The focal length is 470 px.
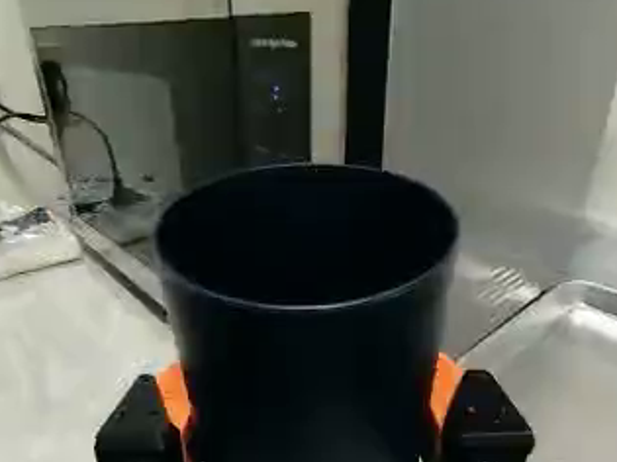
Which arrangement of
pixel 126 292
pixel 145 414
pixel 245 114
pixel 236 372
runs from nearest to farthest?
1. pixel 236 372
2. pixel 145 414
3. pixel 245 114
4. pixel 126 292

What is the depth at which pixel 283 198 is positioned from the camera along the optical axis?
0.164 meters

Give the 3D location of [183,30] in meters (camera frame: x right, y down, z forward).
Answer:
(-0.078, -0.124, 0.303)

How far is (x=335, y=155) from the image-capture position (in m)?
0.231

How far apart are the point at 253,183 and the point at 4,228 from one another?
631mm

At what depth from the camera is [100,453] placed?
0.375ft

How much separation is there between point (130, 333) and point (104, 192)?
156 millimetres

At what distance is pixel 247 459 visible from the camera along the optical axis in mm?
112

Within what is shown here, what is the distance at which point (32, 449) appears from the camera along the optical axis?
34.1 centimetres

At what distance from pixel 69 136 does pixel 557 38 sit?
0.500 m

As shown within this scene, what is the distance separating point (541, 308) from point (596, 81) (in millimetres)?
225

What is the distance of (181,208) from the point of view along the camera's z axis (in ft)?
0.447

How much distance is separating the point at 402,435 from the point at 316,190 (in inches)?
3.36

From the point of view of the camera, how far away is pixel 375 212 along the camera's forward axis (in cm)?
16.1

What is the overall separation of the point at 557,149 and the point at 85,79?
0.435 meters

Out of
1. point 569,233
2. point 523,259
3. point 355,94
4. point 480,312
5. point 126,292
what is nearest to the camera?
point 355,94

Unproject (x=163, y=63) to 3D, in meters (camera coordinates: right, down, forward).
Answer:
(-0.100, -0.114, 0.334)

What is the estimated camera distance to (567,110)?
1.286ft

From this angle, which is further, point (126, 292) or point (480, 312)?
point (126, 292)

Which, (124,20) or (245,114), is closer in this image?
(245,114)

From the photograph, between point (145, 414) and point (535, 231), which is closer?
point (145, 414)

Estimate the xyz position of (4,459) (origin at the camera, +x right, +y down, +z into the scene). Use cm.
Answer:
(-22.6, 17.0, 33.3)

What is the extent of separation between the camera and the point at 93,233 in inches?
23.04
